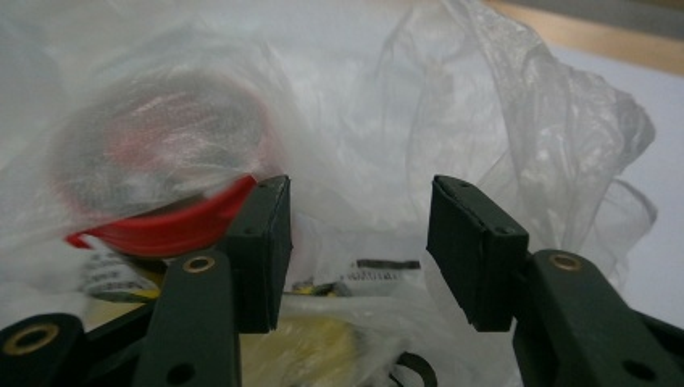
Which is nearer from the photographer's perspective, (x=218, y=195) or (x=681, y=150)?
(x=218, y=195)

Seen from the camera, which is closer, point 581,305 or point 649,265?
point 581,305

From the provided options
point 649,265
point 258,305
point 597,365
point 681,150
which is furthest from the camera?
point 681,150

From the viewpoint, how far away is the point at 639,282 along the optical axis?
161mm

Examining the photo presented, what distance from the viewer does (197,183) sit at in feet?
0.333

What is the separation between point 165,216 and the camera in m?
0.097

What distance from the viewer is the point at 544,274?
65mm

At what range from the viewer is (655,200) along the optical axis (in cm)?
18.9

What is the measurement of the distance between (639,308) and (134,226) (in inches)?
7.93

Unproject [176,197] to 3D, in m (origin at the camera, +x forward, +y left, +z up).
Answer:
(0.099, 0.047, -0.001)

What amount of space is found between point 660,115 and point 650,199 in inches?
3.24

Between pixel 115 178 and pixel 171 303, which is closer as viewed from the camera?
pixel 171 303

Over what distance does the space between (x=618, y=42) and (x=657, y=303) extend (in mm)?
282

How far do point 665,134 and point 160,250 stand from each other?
289 mm

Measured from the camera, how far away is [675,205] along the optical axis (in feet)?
0.614

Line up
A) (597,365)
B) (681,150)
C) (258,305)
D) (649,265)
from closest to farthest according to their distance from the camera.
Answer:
(597,365) → (258,305) → (649,265) → (681,150)

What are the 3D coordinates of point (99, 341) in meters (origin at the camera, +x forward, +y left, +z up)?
(0.062, 0.043, -0.026)

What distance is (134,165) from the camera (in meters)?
0.102

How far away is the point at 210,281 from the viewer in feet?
0.209

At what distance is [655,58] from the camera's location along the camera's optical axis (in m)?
0.309

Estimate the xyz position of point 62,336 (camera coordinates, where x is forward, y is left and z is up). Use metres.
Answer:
(0.055, 0.044, -0.023)

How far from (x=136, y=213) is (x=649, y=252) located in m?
0.221
